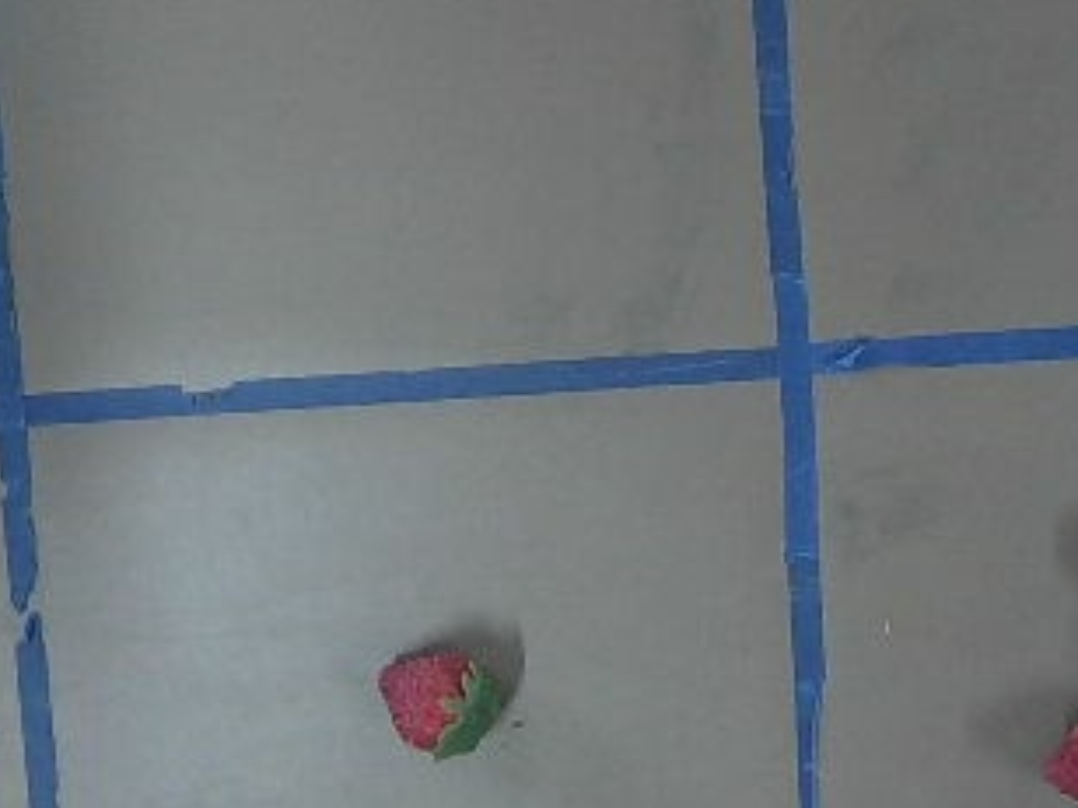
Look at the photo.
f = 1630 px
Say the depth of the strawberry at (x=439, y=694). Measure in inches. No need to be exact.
19 in

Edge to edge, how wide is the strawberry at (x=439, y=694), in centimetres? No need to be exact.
3 cm

